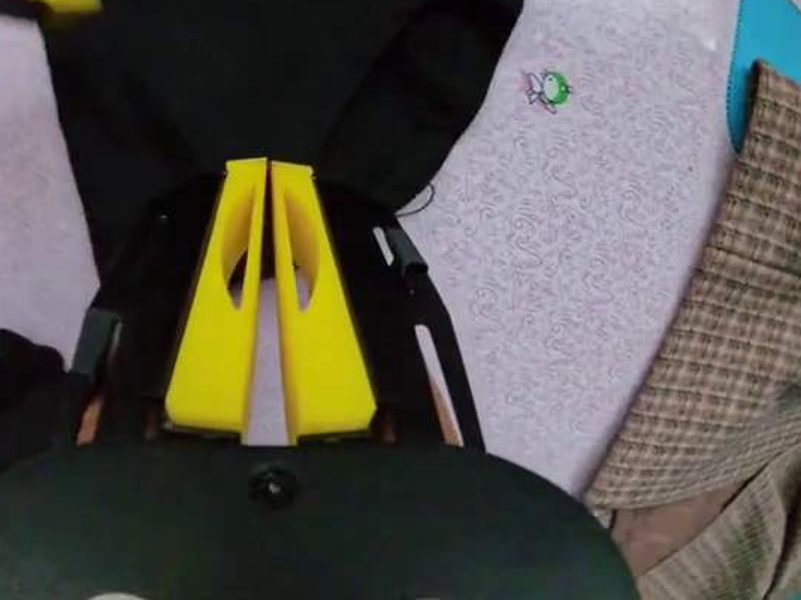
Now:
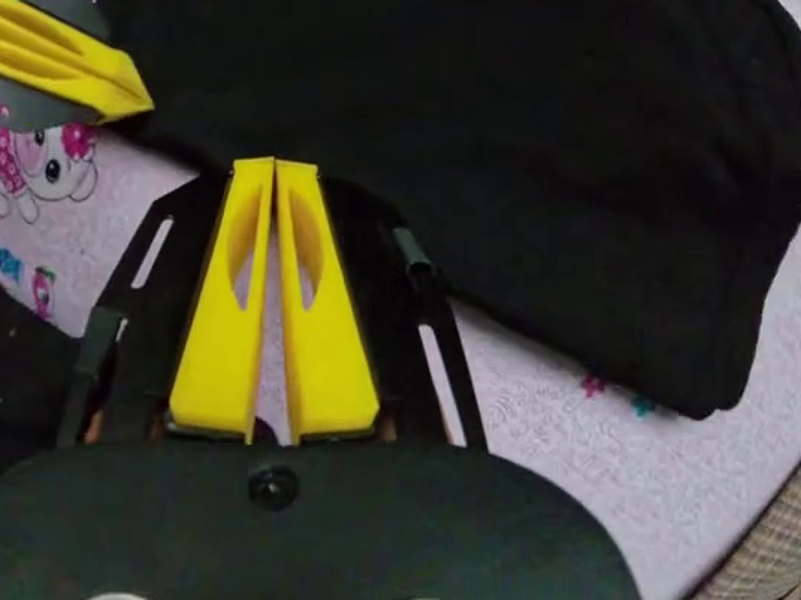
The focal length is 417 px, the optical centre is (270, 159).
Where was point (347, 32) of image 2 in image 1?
[75, 79]
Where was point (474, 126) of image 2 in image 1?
[160, 121]
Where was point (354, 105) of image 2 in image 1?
[89, 129]
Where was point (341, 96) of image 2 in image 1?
[80, 125]
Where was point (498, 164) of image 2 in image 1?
[182, 144]
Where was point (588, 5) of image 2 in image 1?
out of view
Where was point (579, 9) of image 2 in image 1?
[222, 6]
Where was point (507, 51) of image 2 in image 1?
[172, 59]
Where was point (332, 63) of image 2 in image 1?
[71, 104]
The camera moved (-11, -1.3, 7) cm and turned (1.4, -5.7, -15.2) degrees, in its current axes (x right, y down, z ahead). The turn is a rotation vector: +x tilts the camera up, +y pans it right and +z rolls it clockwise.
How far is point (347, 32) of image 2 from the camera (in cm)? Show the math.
In image 1: (75, 79)
Lens distortion: too large to triangulate
Depth by eye ≈ 17.1 cm
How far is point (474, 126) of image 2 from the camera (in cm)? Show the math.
In image 1: (160, 121)
Lens distortion: too large to triangulate
Depth by eye ≈ 15.2 cm
